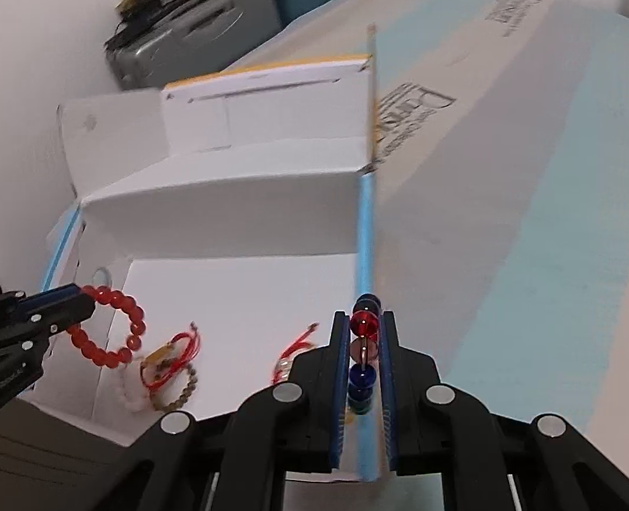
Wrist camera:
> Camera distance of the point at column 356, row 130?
About 49.0 cm.
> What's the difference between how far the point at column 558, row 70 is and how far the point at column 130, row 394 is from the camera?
About 16.8 cm.
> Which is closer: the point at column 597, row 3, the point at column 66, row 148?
The point at column 66, row 148.
